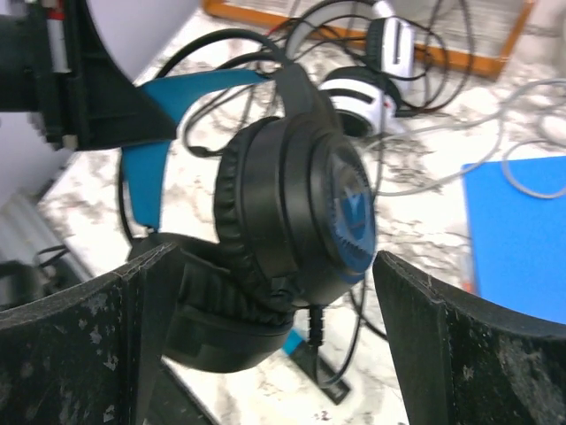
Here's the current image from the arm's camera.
[request] In relation to the black headphones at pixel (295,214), is the plain blue board at pixel (517,229) right or left in the image?
[reply] right
[request] In camera depth, does carrying the black headphones to the plain blue board at pixel (517,229) take it farther from the lens or closer to the lens?
[reply] farther
